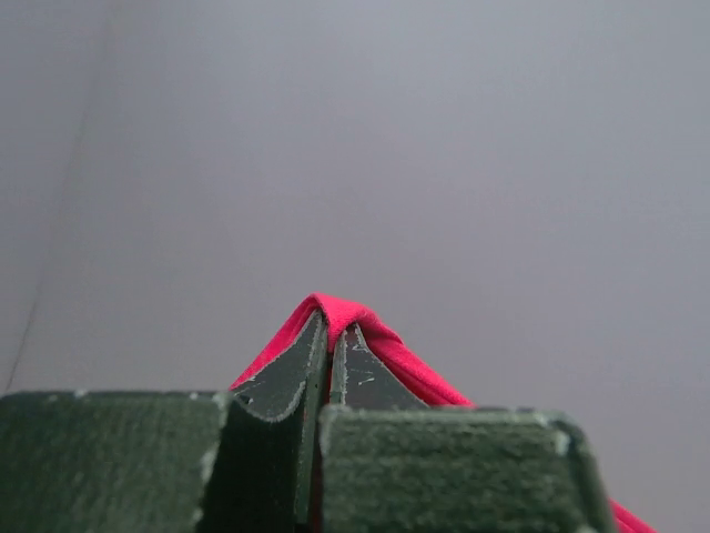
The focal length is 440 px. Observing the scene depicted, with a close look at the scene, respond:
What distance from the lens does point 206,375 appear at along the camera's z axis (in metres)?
0.629

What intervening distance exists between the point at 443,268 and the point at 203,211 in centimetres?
30.2

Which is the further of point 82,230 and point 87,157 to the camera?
point 82,230

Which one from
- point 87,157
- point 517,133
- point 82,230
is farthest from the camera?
point 82,230

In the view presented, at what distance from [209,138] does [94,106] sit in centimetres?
13.0

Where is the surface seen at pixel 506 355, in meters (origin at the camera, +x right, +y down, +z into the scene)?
(0.210, 0.119, 0.595)

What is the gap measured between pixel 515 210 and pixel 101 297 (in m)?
0.543

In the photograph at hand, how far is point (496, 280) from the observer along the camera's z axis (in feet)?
1.796

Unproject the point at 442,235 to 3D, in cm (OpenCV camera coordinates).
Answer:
(10.7, -4.0, 52.6)

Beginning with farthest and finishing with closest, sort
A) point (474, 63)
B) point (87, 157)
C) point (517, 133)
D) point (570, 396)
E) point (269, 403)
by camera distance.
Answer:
point (570, 396)
point (87, 157)
point (517, 133)
point (474, 63)
point (269, 403)

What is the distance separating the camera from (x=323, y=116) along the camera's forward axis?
1.522ft

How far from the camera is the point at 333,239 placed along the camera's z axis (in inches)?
21.01

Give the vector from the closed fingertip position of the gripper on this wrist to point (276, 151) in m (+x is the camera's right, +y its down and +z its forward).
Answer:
(-0.080, -0.149, 0.335)

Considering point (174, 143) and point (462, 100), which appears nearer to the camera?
point (462, 100)

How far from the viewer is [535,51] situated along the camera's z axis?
0.425m

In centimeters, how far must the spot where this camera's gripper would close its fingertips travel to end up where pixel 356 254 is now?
39.4

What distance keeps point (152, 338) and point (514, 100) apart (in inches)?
21.50

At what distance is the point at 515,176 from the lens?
48.8 centimetres

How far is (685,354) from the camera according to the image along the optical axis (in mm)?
582

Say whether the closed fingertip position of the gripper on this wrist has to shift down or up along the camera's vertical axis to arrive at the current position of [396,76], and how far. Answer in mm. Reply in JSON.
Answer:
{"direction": "up", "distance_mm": 215}

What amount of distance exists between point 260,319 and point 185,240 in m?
0.140

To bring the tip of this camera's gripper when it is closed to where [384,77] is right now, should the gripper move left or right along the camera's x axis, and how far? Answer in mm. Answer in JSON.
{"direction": "right", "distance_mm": 38}

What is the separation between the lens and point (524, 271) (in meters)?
0.540

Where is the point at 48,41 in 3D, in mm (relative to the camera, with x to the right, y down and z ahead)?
(-271, -202, 382)

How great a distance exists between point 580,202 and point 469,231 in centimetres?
12.9

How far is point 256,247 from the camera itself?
0.541 meters
